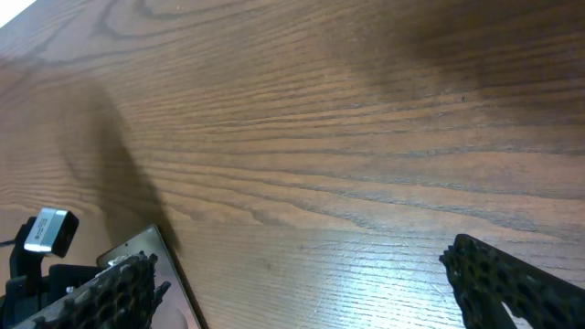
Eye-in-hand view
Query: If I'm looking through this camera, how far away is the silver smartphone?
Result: around 12.1 inches
